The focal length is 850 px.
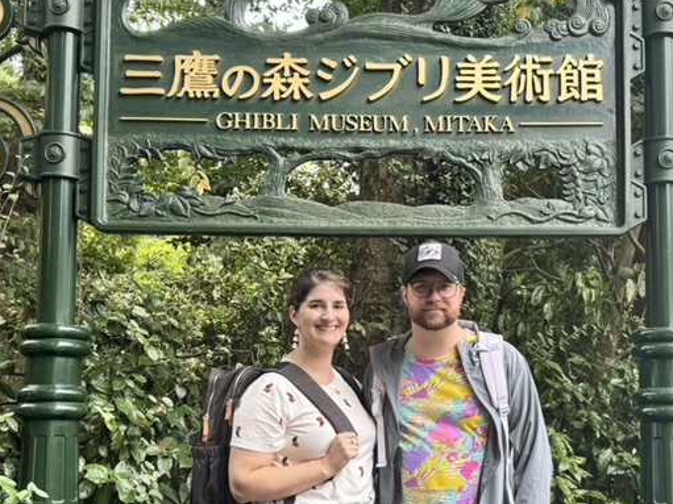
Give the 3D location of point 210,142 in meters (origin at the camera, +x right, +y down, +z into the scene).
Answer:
(-0.55, -0.48, 3.87)

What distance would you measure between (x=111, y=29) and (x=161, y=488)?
2.19m

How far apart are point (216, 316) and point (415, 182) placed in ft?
5.46

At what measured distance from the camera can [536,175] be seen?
18.5 feet

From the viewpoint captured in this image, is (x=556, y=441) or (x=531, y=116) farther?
(x=556, y=441)

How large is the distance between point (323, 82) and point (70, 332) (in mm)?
1552

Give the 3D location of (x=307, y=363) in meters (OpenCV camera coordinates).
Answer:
(-0.10, 0.38, 2.87)

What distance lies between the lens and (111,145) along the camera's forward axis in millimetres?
3871

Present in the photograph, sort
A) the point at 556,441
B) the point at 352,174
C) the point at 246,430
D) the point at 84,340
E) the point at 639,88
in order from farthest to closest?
the point at 352,174 > the point at 639,88 > the point at 556,441 > the point at 84,340 > the point at 246,430

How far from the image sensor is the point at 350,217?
3733 mm

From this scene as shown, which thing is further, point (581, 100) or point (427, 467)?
point (581, 100)

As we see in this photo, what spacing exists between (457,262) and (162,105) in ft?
5.40

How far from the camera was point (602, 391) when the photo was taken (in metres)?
4.85

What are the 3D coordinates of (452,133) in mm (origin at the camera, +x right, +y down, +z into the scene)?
(521, -524, 3845)

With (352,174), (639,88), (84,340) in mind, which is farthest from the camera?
(352,174)

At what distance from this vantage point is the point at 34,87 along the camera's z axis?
7.48m

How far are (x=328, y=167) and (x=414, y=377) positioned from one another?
377cm

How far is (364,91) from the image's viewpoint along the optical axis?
3886mm

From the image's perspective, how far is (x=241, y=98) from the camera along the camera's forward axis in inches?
153

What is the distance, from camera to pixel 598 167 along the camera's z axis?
3.78 metres

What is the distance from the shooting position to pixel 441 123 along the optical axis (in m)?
3.86

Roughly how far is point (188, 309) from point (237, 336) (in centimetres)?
69
